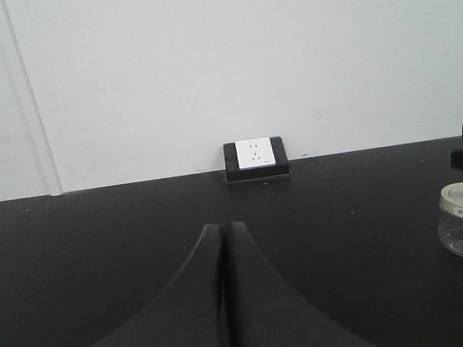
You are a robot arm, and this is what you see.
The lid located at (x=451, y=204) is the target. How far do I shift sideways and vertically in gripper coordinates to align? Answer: It's 291 millimeters right and 150 millimeters down.
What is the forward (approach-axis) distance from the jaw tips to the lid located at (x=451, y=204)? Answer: Something like 288 millimeters.
